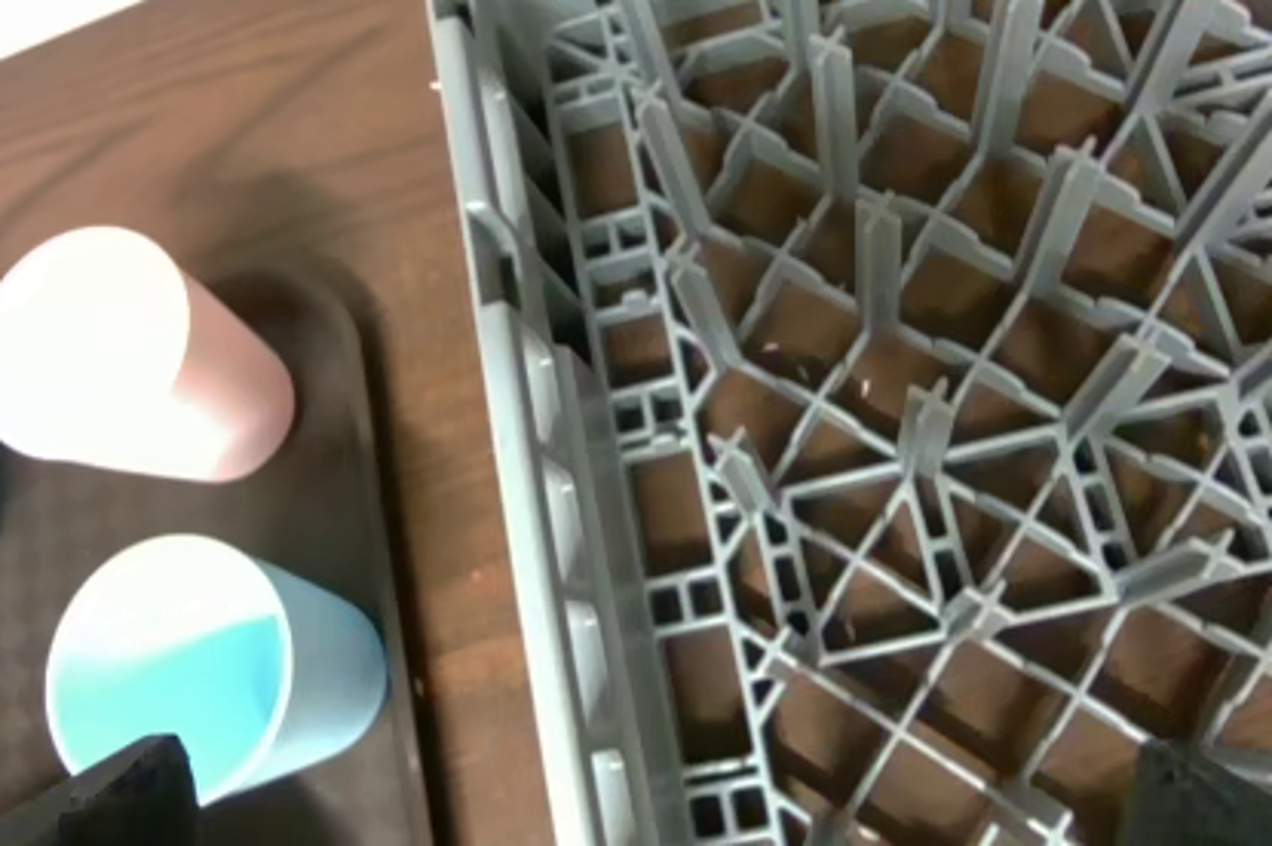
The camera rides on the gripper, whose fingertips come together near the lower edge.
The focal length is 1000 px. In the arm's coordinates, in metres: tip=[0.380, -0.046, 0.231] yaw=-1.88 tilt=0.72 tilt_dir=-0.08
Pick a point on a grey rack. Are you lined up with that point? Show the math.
Grey rack: at (1034, 400)
Going straight down, the gripper lands at: (821, 761)
Error right in the image ~ 0.072 m
Error up in the image ~ 0.111 m
Image right, in the arm's axes = (cos(yaw), sin(yaw)) = (cos(-1.88), sin(-1.88)) = (-0.304, -0.953)
Image up, in the arm's axes = (-sin(yaw), cos(yaw)) = (0.953, -0.304)
Move = error right * image right + error up * image up = 0.072 * (-0.304, -0.953) + 0.111 * (0.953, -0.304) = (0.084, -0.102) m
New position = tip + move = (0.380, -0.046) + (0.084, -0.102) = (0.464, -0.148) m
Length of the move = sqrt(0.084**2 + (-0.102)**2) = 0.132 m
Lined up (within 0.02 m)? 0.132 >= 0.02, so no
